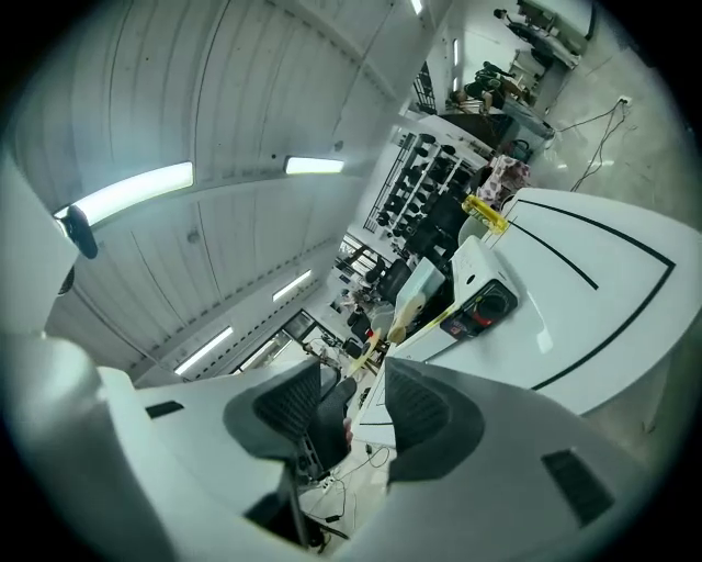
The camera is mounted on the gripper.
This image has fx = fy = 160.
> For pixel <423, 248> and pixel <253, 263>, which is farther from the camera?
Pixel <253, 263>.
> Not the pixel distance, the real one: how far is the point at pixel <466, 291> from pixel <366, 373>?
3.56 metres.
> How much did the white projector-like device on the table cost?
The photo can't show what that device cost.
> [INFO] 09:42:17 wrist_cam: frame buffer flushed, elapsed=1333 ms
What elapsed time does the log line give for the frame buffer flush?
The log line gives an elapsed time of 1333 ms.
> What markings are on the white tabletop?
Black lines
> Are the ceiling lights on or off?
On
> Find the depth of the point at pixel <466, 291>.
0.25 metres.
